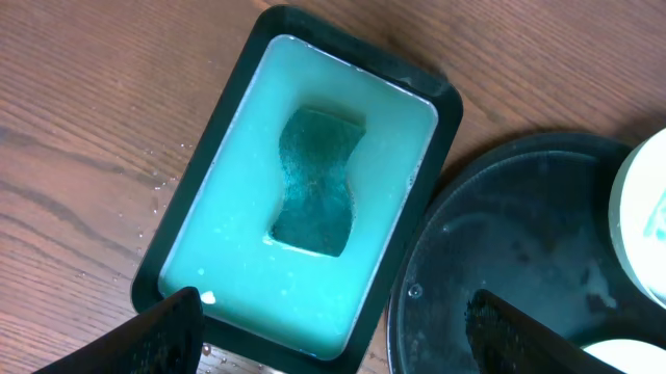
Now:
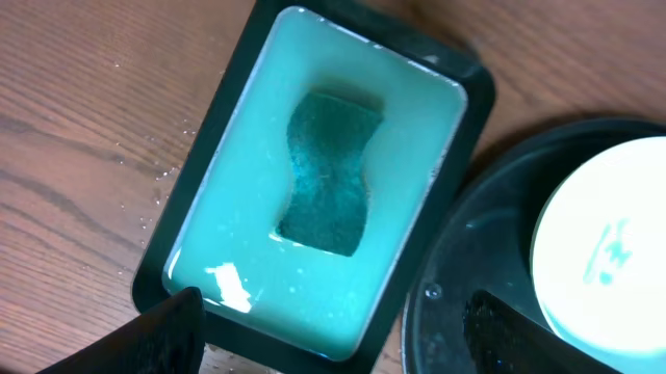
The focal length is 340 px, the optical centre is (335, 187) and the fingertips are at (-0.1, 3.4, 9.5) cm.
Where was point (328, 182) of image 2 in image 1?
[317, 188]
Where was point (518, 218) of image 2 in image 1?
[487, 221]
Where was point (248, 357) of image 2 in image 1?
[244, 356]
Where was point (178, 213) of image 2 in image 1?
[176, 219]
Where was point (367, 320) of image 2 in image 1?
[354, 320]
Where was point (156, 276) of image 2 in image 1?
[153, 281]
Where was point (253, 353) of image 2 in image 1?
[249, 352]
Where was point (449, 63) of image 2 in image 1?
[421, 84]
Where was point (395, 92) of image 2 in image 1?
[375, 109]
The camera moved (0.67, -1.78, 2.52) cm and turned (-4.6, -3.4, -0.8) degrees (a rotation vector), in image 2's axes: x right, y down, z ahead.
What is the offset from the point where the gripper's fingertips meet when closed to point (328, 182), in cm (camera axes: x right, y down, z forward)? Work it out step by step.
Same point in image 1: (317, 188)
Lens distortion: small
Without the rotation = (317, 188) rotated by (4.6, 3.4, 0.8) degrees = (337, 161)
Disparity in y = 161 - 182 = -21 px
Pixels from centre = 161 - 187 = -26 px
Depth = (focal length * move down - pixels from centre * move ahead) / disparity = (340 * (-1.78) - (-26) * 2.52) / (-21) = (-605.2 - (-65.52)) / (-21) = -539.68 / (-21) = 25.7 cm
Right of the camera = (x - centre x) * depth / focal length = (328 - 335) * 25.7 / 340 = -0.5 cm
Down from the camera = (y - centre y) * depth / focal length = (182 - 187) * 25.7 / 340 = -0.4 cm
From the fingertips = (right, down, depth) - fingertips = (-0.5, -0.4, 25.7) - (-0.1, 3.4, 9.5) = (-0.4, -3.8, 16.2) cm
Is that point where the fingertips would close? no
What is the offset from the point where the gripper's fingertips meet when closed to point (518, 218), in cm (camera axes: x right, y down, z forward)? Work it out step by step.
Same point in image 1: (487, 221)
Lens distortion: small
Without the rotation = (487, 221) rotated by (4.6, 3.4, 0.8) degrees = (511, 196)
Disparity in y = 196 - 218 = -22 px
Pixels from centre = 196 - 187 = 9 px
Depth = (focal length * move down - pixels from centre * move ahead) / disparity = (340 * (-1.78) - 9 * 2.52) / (-22) = (-605.2 - 22.68) / (-22) = -627.88 / (-22) = 28.5 cm
Right of the camera ≈ 15.5 cm
Down from the camera ≈ 2.7 cm
From the fingertips = (right, down, depth) - fingertips = (15.5, 2.7, 28.5) - (-0.1, 3.4, 9.5) = (15.6, -0.7, 19.0) cm
Is that point where the fingertips would close? no
